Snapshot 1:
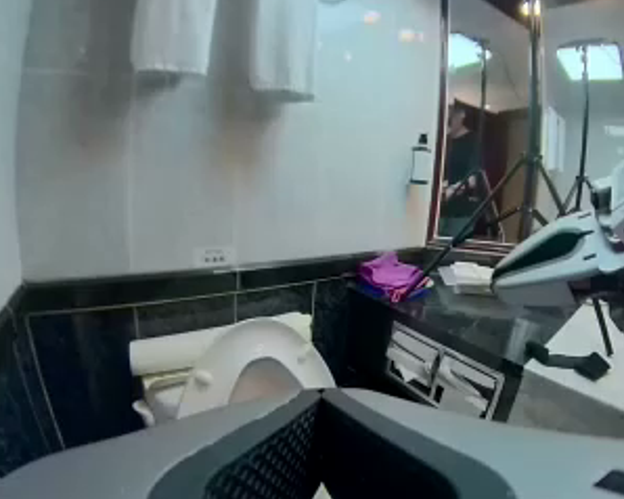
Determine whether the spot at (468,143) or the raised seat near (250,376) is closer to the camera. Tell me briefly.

The raised seat near (250,376), by the look of it.

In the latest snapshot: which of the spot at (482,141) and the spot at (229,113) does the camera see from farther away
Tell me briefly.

Farther: the spot at (482,141)

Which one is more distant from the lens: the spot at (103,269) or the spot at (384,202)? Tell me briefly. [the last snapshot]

Farther: the spot at (384,202)

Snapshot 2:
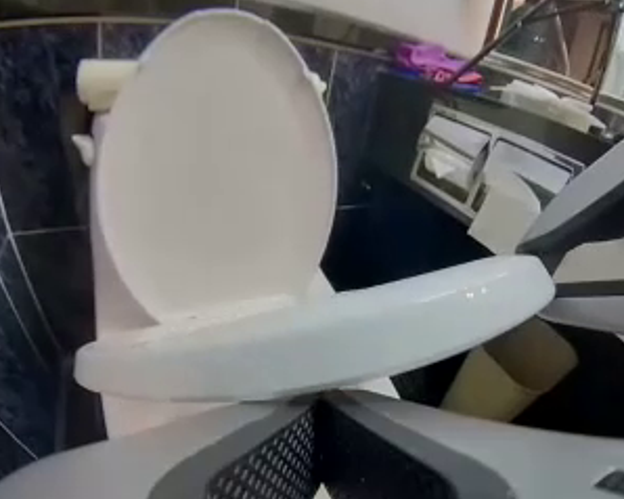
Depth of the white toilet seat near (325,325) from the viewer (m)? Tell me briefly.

Maybe 0.096 m.

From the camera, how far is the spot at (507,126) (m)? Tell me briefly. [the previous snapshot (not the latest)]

1.303 m or so.

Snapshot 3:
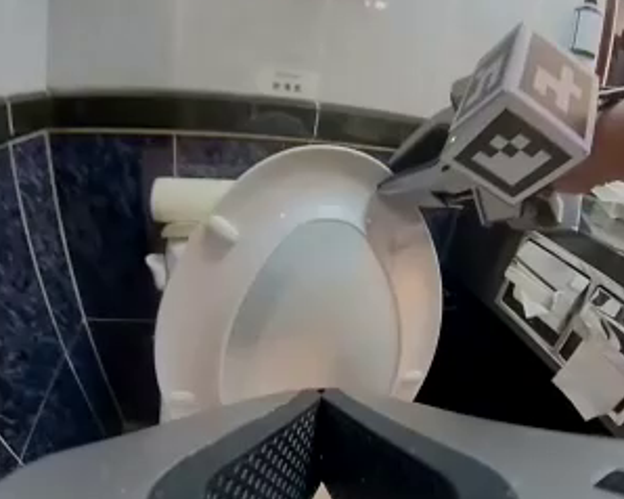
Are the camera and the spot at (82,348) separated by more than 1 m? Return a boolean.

False

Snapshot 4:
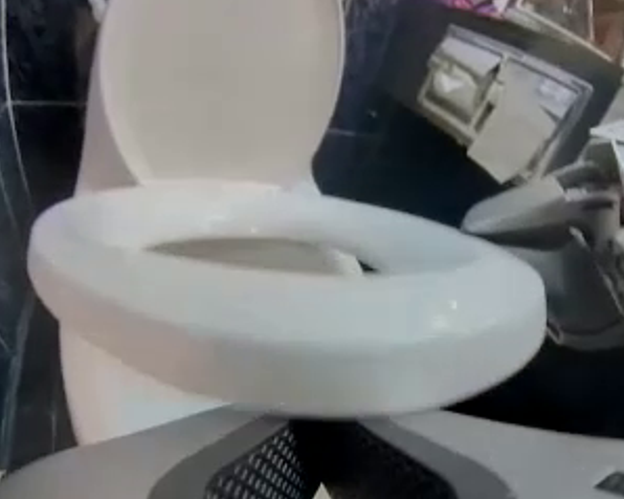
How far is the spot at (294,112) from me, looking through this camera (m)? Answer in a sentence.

The spot at (294,112) sits about 0.477 m away.

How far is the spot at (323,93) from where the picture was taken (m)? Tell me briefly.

Maybe 0.478 m.

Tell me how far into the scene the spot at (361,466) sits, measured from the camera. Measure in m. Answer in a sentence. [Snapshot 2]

I'd estimate 0.087 m.

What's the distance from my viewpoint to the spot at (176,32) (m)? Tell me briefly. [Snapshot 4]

Roughly 0.352 m.

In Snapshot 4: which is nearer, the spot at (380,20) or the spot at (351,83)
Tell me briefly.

Going with the spot at (380,20).

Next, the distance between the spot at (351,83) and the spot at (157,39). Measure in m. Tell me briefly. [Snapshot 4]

Somewhere around 0.504 m.

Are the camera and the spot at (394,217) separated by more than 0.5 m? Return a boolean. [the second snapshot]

True

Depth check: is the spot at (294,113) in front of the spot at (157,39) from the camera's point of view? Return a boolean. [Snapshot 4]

False

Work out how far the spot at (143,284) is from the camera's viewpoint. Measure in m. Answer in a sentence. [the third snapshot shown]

Its depth is about 0.602 m.

